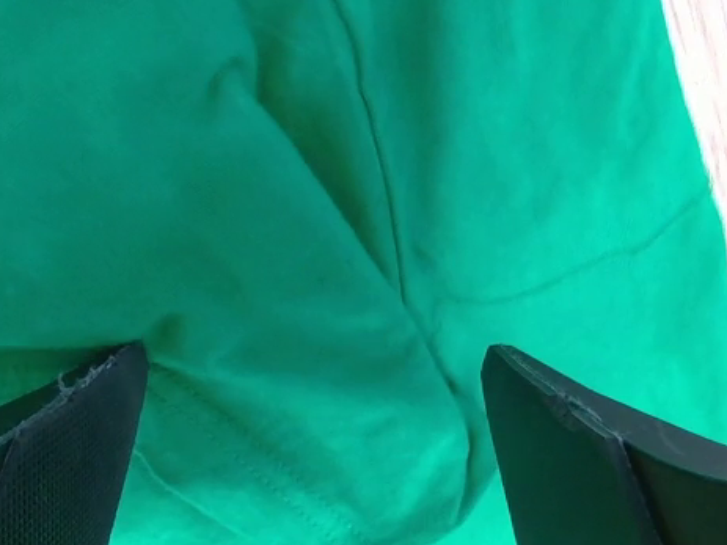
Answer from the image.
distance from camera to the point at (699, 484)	7.0 cm
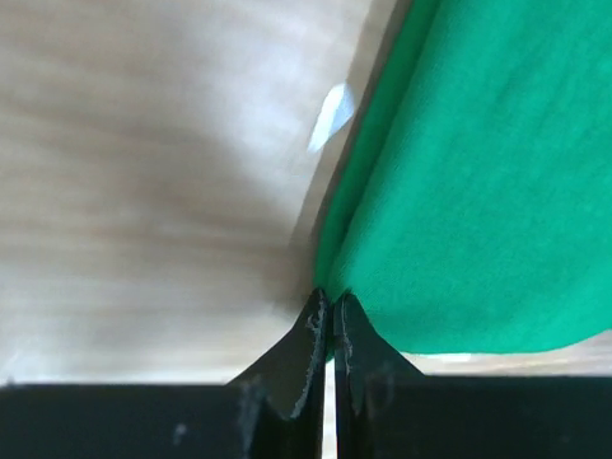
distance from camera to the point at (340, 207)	13.9 cm
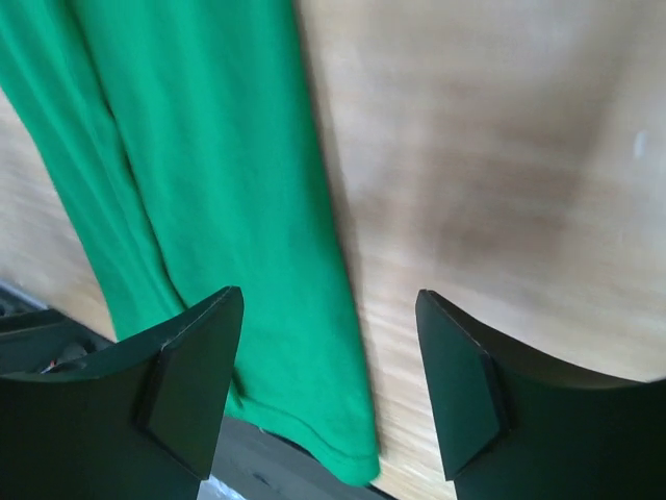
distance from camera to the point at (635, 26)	10.1 cm
